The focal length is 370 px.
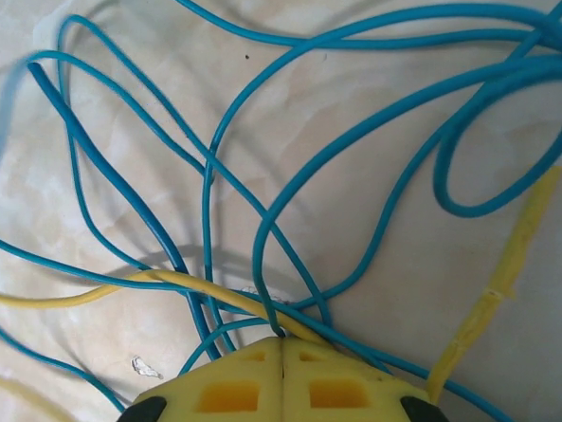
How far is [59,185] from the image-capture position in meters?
0.121

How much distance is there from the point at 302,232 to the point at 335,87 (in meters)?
0.033

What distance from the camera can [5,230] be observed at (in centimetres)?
13.8

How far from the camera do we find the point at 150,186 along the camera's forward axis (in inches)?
4.14

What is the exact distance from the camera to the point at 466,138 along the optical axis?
0.232ft

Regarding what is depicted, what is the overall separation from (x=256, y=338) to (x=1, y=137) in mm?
114

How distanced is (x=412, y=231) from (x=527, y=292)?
2.4 centimetres

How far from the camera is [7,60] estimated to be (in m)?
0.124

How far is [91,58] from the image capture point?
0.108 meters

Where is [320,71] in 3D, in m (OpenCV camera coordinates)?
(0.009, -0.030, 0.081)

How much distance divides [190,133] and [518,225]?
77 millimetres

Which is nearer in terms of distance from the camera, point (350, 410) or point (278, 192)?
point (350, 410)

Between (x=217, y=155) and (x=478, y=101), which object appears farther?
(x=217, y=155)

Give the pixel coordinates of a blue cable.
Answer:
(258, 259)

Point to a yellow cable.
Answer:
(94, 292)

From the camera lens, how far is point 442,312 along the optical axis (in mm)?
77

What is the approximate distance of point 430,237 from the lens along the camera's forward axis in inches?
2.99

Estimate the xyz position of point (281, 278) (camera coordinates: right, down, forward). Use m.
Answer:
(0.000, 0.017, 0.091)

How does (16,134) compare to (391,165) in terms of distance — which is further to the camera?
(16,134)
